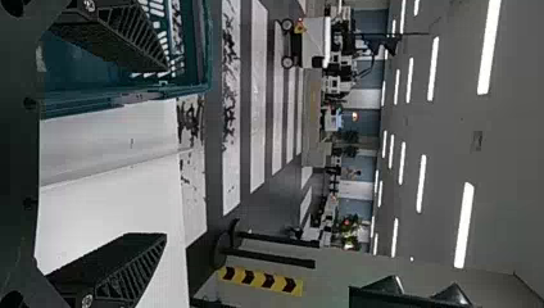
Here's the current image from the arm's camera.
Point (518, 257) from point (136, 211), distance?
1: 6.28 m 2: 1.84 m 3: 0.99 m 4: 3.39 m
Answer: 4
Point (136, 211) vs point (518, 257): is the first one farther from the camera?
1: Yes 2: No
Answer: 2
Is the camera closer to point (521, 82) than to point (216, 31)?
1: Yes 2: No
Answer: 2
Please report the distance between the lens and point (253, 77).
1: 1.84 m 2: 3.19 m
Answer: 2
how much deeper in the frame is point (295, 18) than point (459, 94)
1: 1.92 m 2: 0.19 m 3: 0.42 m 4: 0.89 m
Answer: 4
